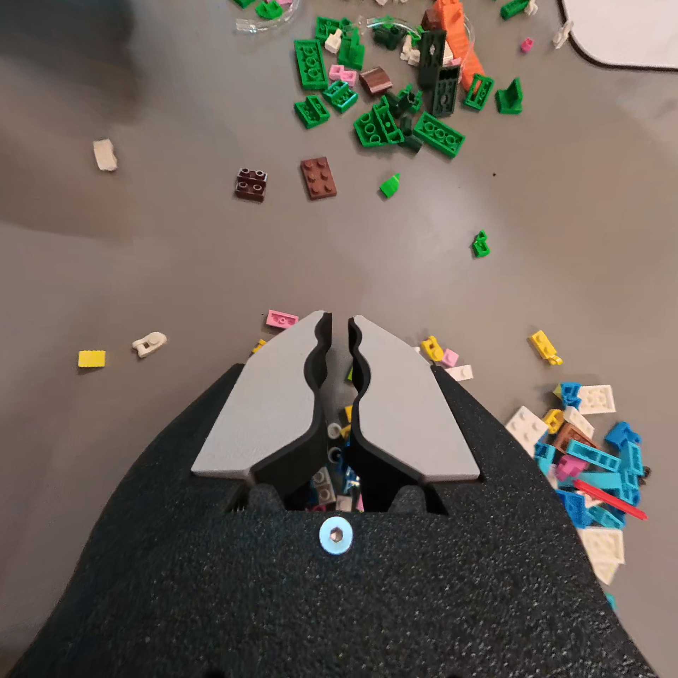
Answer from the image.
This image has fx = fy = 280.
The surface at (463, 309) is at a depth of 17.3 centimetres.
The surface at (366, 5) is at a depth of 19.6 centimetres.
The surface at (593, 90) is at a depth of 21.3 centimetres.
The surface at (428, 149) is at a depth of 18.6 centimetres.
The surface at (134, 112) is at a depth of 16.3 centimetres.
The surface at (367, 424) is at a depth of 7.4 centimetres.
